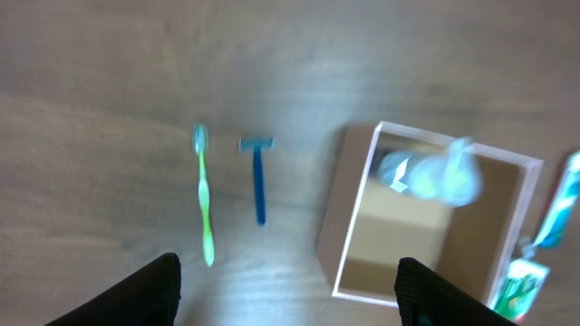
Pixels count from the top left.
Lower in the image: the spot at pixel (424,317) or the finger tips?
the spot at pixel (424,317)
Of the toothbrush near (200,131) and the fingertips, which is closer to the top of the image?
the toothbrush near (200,131)
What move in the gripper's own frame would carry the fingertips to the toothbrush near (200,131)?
left: 11.5 cm, down: 5.6 cm, forward: 28.4 cm
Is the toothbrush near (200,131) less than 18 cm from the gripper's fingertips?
no
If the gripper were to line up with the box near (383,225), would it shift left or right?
right
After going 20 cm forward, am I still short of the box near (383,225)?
yes
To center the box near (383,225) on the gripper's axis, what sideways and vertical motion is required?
right: 13.2 cm, down: 19.0 cm
